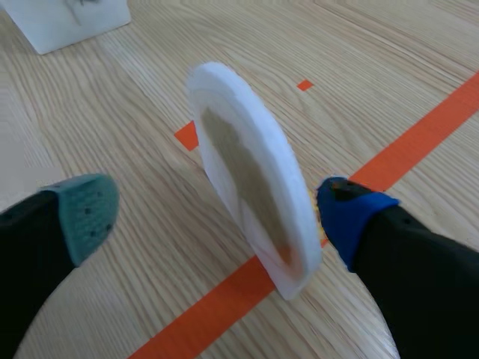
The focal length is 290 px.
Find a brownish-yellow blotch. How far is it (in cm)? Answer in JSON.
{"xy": [251, 185], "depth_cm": 10.1}
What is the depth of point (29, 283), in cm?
7.6
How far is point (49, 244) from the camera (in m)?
0.083
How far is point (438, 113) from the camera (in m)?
0.195
